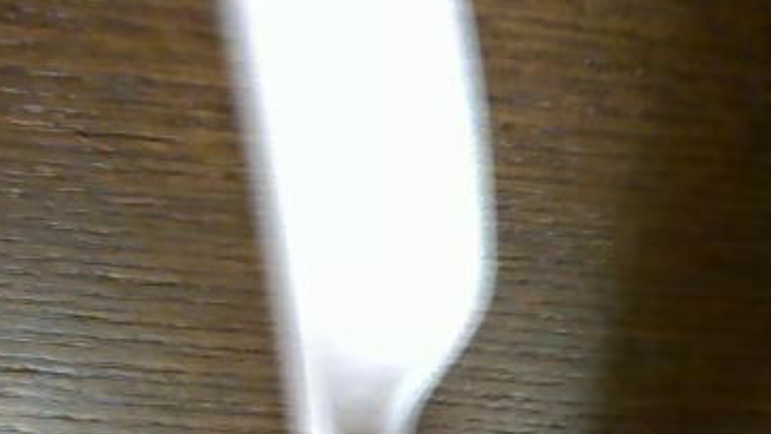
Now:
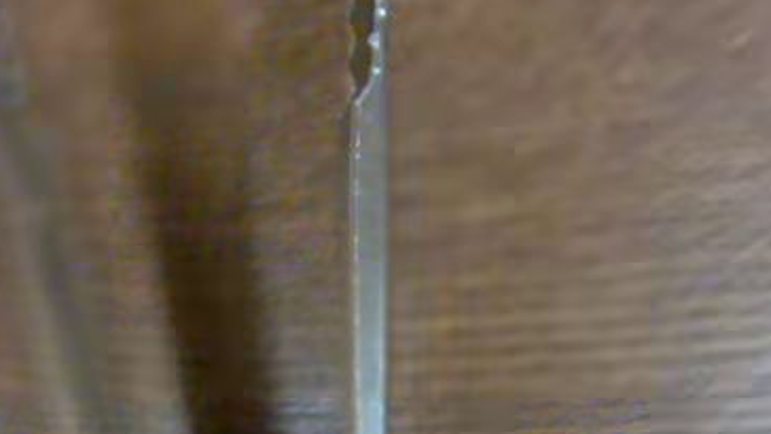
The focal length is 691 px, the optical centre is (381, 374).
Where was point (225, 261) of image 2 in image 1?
moved
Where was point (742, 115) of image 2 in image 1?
out of view
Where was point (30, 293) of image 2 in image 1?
out of view
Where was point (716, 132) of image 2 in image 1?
out of view
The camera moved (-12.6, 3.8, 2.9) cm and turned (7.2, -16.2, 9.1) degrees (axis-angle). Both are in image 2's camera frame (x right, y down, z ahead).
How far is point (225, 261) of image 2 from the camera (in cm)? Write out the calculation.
Same point in image 1: it moved, so can't triangulate
Estimated depth ≈ 8.8 cm
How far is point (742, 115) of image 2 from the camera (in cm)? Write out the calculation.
Same point in image 1: out of view, so can't triangulate
Estimated depth ≈ 7.3 cm
